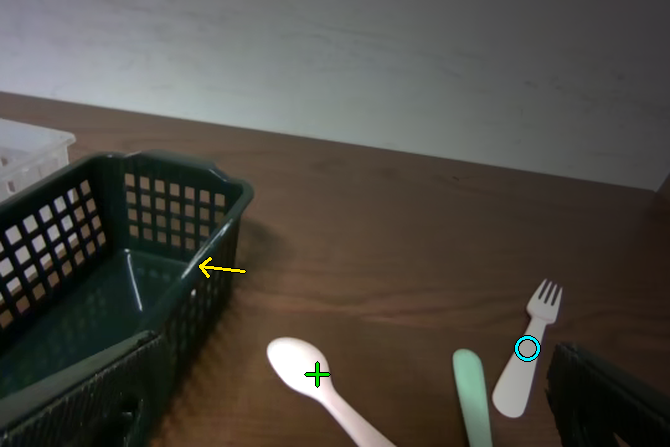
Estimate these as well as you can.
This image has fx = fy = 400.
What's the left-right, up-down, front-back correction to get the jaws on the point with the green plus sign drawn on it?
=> Estimate: 27 millimetres to the left, 134 millimetres down and 131 millimetres forward.
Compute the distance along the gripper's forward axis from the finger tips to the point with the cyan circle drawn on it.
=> 179 millimetres along the approach axis.
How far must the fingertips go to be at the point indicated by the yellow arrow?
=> It measures 162 millimetres.
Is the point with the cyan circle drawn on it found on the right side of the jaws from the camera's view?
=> Yes
